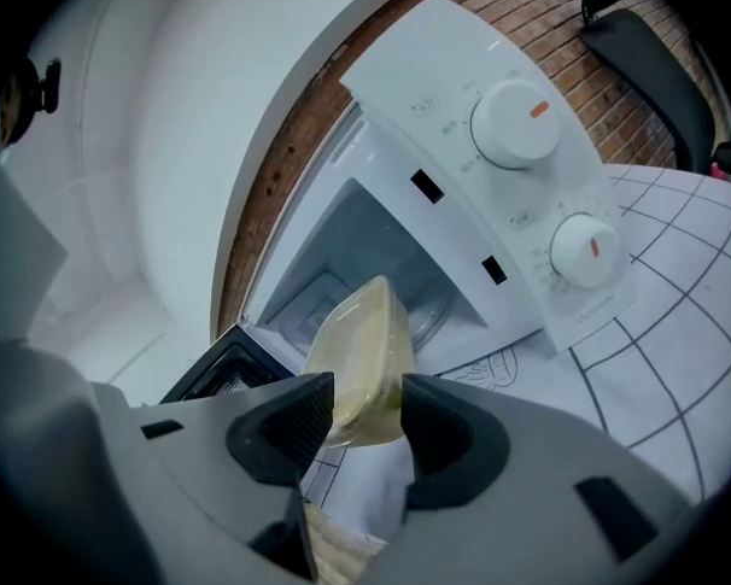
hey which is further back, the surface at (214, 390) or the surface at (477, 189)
the surface at (214, 390)

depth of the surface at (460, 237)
118 millimetres

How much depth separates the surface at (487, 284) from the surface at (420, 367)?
77 millimetres

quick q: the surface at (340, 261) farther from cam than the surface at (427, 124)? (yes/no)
yes

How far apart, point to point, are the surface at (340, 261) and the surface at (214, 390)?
393 millimetres

